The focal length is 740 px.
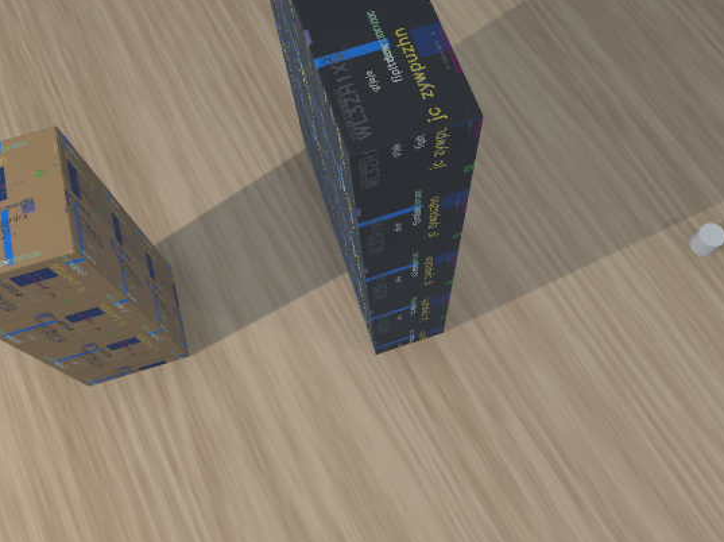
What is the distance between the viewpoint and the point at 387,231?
342mm

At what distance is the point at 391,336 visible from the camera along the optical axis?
1.678 feet

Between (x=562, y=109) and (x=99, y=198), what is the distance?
14.95 inches

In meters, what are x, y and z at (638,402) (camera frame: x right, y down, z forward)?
(0.194, 0.092, 0.524)

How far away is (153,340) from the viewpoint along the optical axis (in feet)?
1.635

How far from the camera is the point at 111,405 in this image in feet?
1.779

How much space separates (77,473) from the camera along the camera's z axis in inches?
20.73

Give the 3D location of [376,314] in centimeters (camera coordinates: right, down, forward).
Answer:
(0.9, 2.7, 45.5)

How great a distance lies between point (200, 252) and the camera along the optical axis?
58.1 centimetres

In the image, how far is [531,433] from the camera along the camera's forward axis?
0.520 metres

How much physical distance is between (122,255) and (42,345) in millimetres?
76

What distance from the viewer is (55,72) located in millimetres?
649

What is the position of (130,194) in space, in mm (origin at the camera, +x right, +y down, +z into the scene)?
(-189, -62, 602)

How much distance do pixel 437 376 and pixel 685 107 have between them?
0.308 metres

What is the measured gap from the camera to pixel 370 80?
28.0 centimetres
